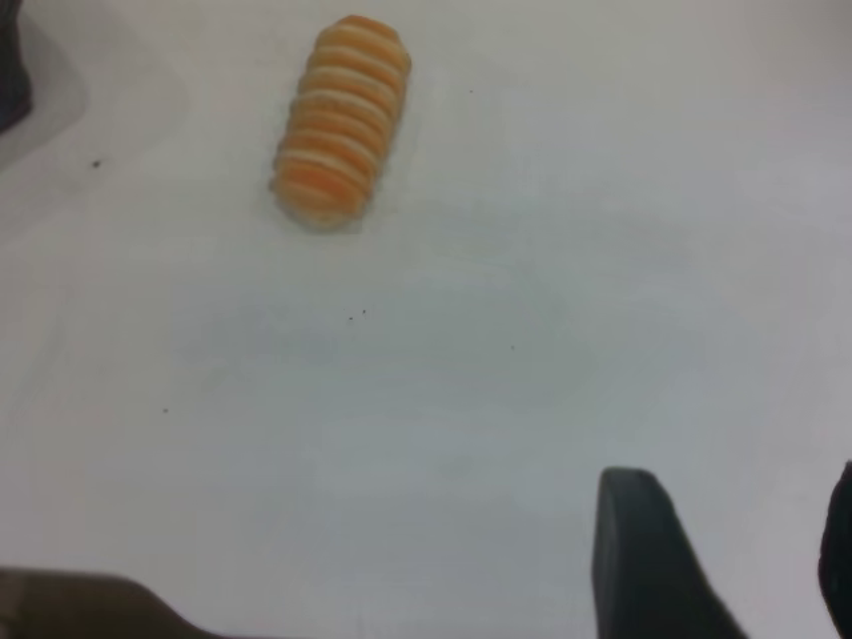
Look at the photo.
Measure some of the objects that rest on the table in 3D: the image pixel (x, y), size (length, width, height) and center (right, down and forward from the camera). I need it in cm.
orange striped bread roll: [346, 109]; [14.2, 6.0, 4.4]; [-4.9, -12.0, 50.2] cm

